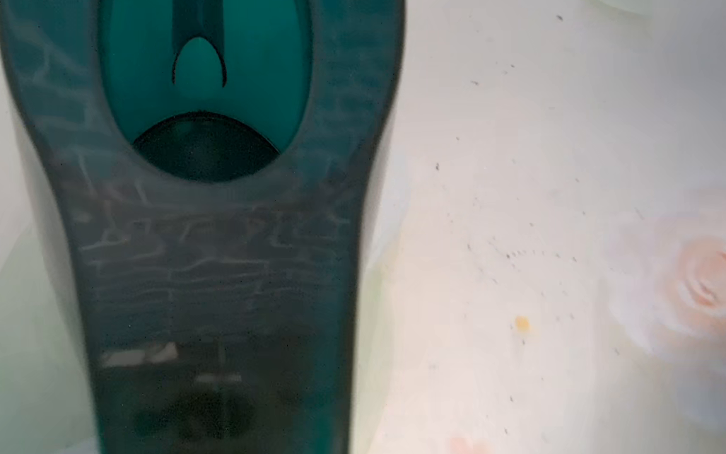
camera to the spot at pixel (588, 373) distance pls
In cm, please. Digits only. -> 22.7
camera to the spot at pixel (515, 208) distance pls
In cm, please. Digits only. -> 25.2
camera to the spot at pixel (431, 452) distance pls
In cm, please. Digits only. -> 20.3
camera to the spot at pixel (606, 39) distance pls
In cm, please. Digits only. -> 29.9
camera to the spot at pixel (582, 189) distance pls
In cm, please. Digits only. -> 26.1
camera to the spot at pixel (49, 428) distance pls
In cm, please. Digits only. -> 17.5
